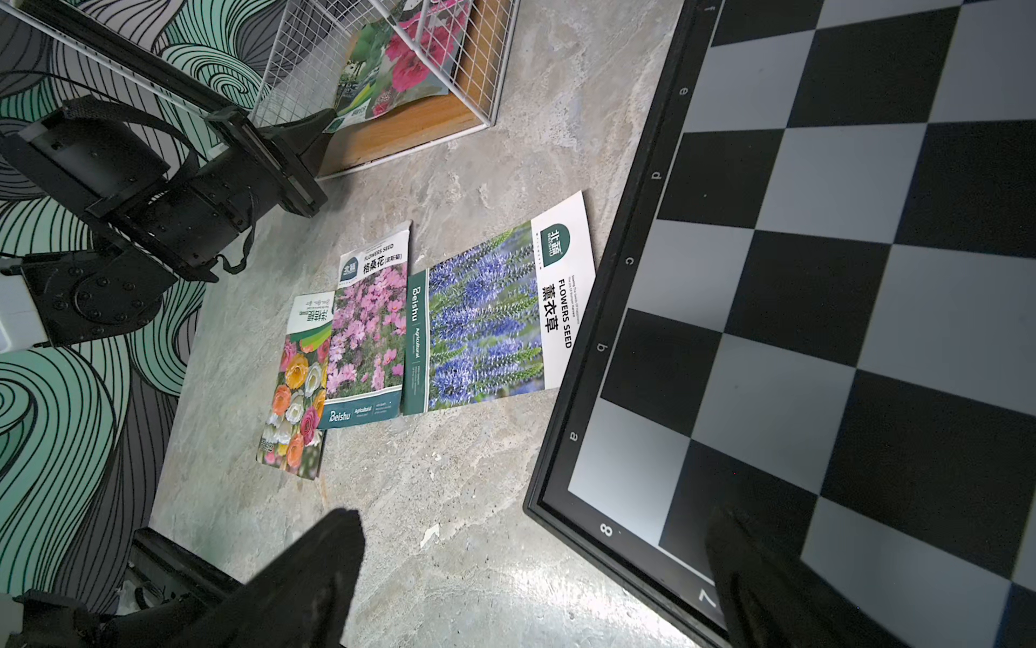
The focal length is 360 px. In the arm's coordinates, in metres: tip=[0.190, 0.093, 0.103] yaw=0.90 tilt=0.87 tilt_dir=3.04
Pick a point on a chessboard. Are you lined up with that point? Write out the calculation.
Chessboard: at (800, 374)
Where the gripper would land if lowered vertically: (614, 488)
Offset right in the image ≈ 0.067 m
Offset up in the image ≈ 0.040 m
Image right, in the arm's axes = (cos(yaw), sin(yaw)) = (cos(0.90), sin(0.90)) = (0.622, 0.783)
Image up, in the arm's axes = (-sin(yaw), cos(yaw)) = (-0.783, 0.622)
Move = offset right * image right + offset up * image up = 0.067 * (0.622, 0.783) + 0.040 * (-0.783, 0.622) = (0.010, 0.077) m
Target = tip + move = (0.190, 0.093) + (0.010, 0.077) = (0.200, 0.170) m
Length of the move = sqrt(0.010^2 + 0.077^2) = 0.078 m
Lined up (within 0.02 m)? 0.078 >= 0.02, so no
